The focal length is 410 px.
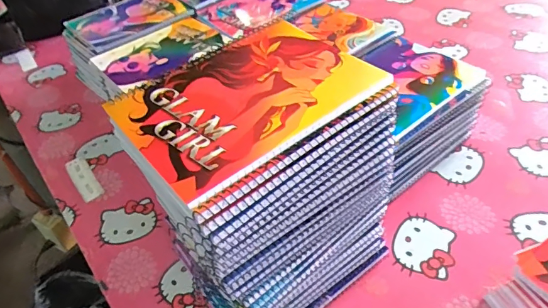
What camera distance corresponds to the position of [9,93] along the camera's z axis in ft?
2.856

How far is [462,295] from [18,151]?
1028 millimetres

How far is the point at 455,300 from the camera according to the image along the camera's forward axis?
46.6 cm

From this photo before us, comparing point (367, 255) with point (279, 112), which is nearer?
point (279, 112)

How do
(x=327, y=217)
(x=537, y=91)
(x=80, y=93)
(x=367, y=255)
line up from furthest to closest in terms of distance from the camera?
1. (x=80, y=93)
2. (x=537, y=91)
3. (x=367, y=255)
4. (x=327, y=217)

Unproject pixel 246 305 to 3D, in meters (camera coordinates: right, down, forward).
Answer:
(-0.025, 0.135, 0.370)

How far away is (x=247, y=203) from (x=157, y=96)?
0.437 feet

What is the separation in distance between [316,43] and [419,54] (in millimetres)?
284

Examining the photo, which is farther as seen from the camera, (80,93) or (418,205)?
(80,93)

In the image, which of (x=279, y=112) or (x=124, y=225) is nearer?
(x=279, y=112)

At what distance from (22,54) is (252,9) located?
598mm

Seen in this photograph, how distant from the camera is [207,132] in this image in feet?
1.036

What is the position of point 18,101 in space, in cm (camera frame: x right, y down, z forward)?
(-52.3, -10.8, 84.8)

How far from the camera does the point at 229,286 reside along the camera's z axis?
34.0 centimetres

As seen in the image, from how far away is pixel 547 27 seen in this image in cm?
85.5

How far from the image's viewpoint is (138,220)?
0.593 metres

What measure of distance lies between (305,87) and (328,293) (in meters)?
0.252

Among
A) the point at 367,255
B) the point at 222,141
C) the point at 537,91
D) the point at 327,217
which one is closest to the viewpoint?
the point at 222,141

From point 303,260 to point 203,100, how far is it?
6.99 inches

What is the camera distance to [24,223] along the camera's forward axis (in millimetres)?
1695

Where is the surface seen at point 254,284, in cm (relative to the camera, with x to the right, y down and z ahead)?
(-1.7, 11.4, 36.3)

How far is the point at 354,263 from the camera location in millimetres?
478

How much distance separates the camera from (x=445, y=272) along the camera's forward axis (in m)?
0.491
